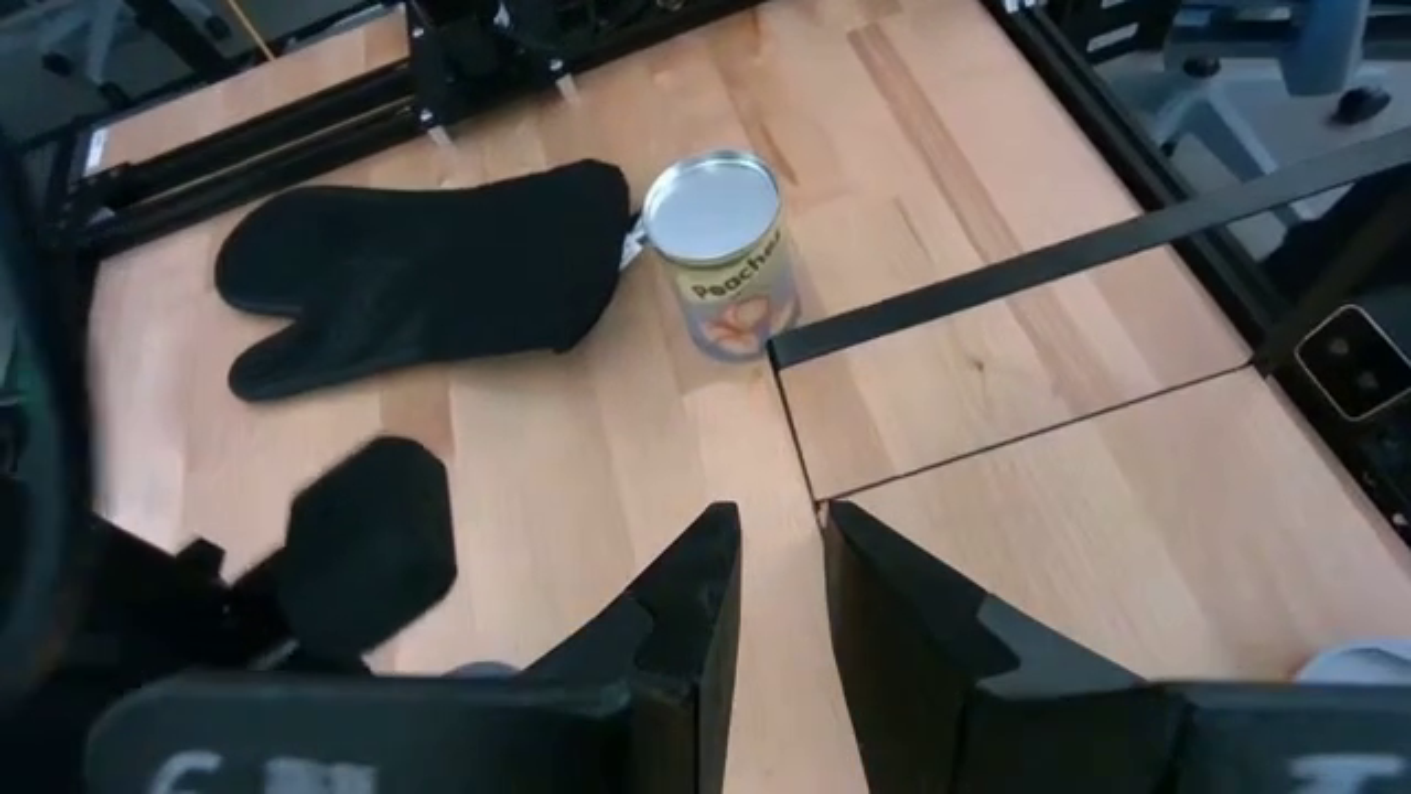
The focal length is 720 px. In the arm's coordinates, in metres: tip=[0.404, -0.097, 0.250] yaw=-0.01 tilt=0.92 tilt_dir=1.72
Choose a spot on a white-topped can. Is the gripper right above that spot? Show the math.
White-topped can: at (713, 208)
Spot straight below the gripper: (848, 736)
Gap right in the image: about -0.038 m
Gap up in the image: about 0.222 m
Image right, in the arm's axes = (cos(yaw), sin(yaw)) = (cos(-0.01), sin(-0.01)) = (1.000, -0.010)
Image up, in the arm's axes = (-sin(yaw), cos(yaw)) = (0.010, 1.000)
Move = gap right * image right + gap up * image up = -0.038 * (1.000, -0.010) + 0.222 * (0.010, 1.000) = (-0.036, 0.222) m
Target = tip + move = (0.404, -0.097) + (-0.036, 0.222) = (0.368, 0.125) m
Length of the move = sqrt((-0.036)^2 + 0.222^2) = 0.225 m
Lined up (within 0.02 m)? 0.225 >= 0.02, so no
